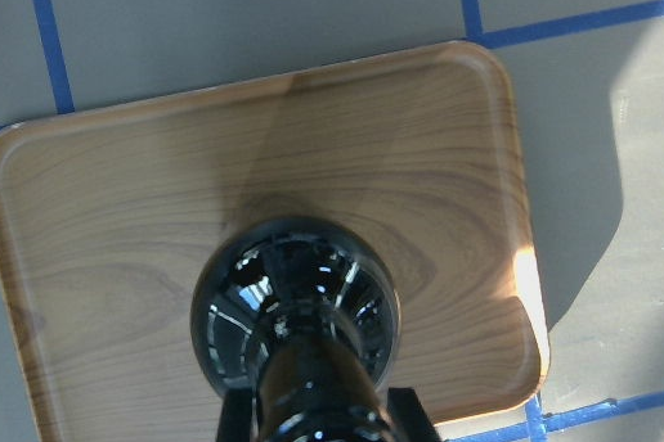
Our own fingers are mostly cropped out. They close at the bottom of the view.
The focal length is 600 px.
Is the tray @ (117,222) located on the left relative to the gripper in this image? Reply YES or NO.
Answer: YES
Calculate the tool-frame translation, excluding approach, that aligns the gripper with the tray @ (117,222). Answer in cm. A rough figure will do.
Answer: left 10 centimeters, up 3 centimeters
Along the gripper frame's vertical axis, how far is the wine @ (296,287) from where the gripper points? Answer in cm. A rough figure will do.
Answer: up 3 centimeters
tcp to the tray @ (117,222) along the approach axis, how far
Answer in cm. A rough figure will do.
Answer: 20 centimeters
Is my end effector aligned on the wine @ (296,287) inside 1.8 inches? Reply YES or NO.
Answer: YES
